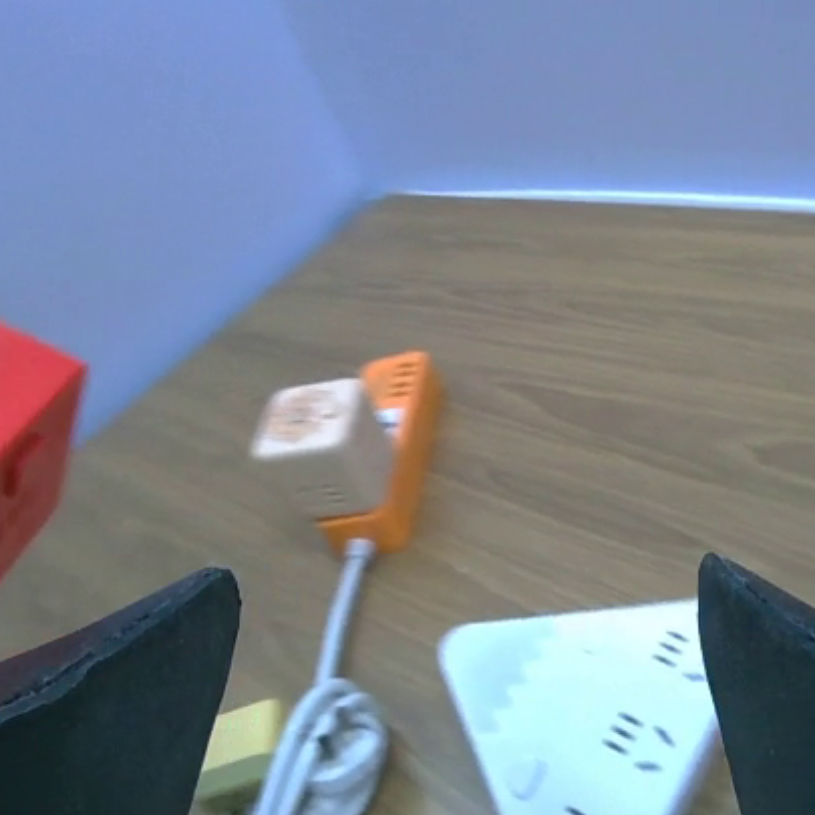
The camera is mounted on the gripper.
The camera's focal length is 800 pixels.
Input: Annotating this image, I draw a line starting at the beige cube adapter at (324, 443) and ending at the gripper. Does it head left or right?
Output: right
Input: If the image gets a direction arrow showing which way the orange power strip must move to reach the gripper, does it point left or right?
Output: right
